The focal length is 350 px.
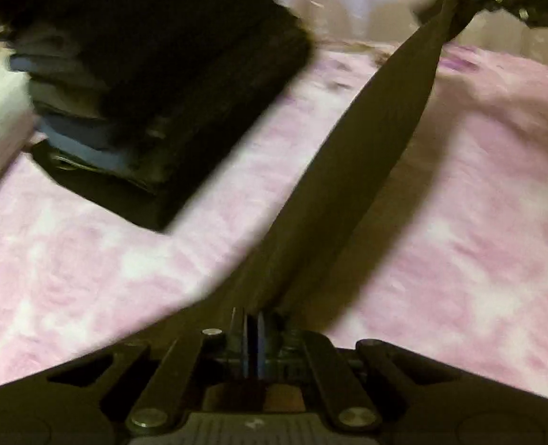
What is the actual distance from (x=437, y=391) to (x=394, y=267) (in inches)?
5.91

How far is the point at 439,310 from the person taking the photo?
18.4cm

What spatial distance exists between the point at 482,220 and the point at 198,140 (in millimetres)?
242

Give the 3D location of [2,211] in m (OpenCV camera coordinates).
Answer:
(-0.314, -0.015, 0.321)

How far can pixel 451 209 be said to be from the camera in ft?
0.746

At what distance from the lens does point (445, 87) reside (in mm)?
326

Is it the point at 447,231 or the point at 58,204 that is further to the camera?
the point at 58,204

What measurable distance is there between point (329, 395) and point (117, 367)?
0.050 meters

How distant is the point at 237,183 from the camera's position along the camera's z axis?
28.2 centimetres

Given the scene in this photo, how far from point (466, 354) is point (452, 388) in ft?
0.411

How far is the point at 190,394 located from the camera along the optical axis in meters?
0.070

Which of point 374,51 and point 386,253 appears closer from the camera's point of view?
point 386,253

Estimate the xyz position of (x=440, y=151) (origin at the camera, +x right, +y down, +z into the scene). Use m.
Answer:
(0.138, -0.059, 0.266)

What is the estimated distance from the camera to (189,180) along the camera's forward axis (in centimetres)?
29.2

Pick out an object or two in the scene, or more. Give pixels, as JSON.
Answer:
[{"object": "dark olive-brown garment", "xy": [360, 156]}]

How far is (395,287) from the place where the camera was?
7.88 inches

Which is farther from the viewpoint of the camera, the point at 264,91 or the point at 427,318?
the point at 264,91

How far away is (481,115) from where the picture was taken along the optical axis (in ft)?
0.947
